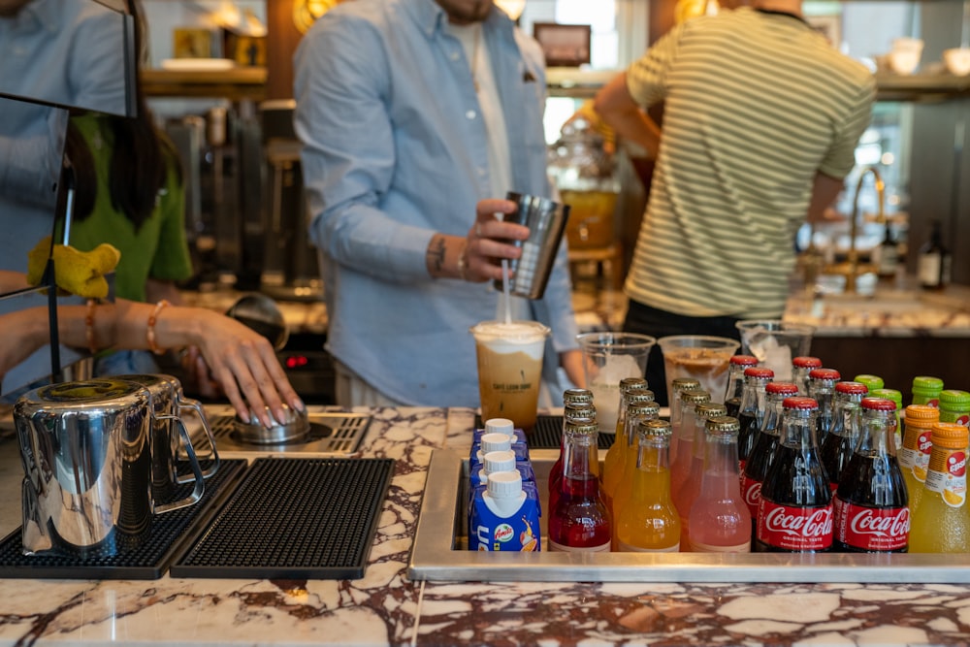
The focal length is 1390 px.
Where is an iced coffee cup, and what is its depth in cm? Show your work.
Pixel: (510, 369)
Edge pixels: (508, 322), (517, 427)
Size in the image = √((517 − 508)² + (427 − 322)²) = 105 px
Actual size ≈ 12.1 cm
Distance = focal length × actual size / size in the image = 1390 × 12.1 / 105 = 160.2 cm
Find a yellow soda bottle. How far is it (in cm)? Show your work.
Pixel: (650, 496)
Edge pixels: (646, 551), (656, 419)
Size in the image = √((656 − 646)² + (551 − 419)²) = 132 px
Actual size ≈ 12.0 cm
Distance = focal length × actual size / size in the image = 1390 × 12.0 / 132 = 126.4 cm
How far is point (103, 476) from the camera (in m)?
1.217
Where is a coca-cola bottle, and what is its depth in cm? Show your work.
Pixel: (764, 448)
Edge pixels: (753, 543), (780, 382)
Size in the image = √((780 − 753)² + (543 − 382)²) = 163 px
Actual size ≈ 15.4 cm
Distance = focal length × actual size / size in the image = 1390 × 15.4 / 163 = 131.3 cm
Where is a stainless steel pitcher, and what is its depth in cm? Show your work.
Pixel: (89, 468)
Edge pixels: (87, 380), (93, 555)
Size in the image = √((93 − 87)² + (555 − 380)²) = 175 px
Actual size ≈ 15.4 cm
Distance = focal length × actual size / size in the image = 1390 × 15.4 / 175 = 122.3 cm
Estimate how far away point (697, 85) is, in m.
2.213
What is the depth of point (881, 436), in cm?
124.4
